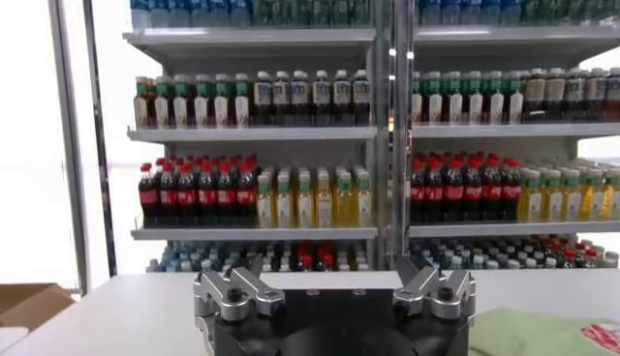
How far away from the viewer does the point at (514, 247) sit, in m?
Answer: 1.342 m
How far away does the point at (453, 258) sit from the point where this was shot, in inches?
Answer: 46.6 in
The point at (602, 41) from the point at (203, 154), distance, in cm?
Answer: 165.3 cm
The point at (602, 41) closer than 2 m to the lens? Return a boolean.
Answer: True
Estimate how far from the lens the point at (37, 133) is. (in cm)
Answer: 178.2 cm
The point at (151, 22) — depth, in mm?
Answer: 1113 mm
